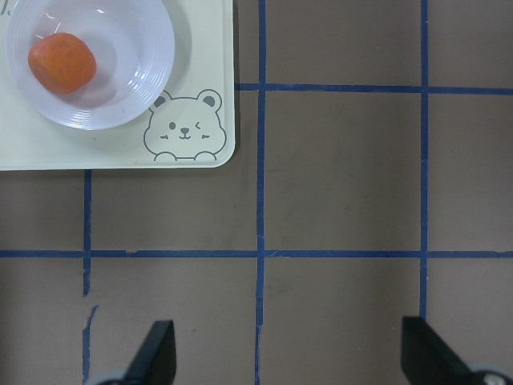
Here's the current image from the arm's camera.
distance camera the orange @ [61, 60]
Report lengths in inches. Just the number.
18.1
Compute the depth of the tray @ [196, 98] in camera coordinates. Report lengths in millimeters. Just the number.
532
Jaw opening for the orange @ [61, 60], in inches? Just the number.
3.0
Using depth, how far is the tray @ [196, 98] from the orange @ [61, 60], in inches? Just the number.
6.9
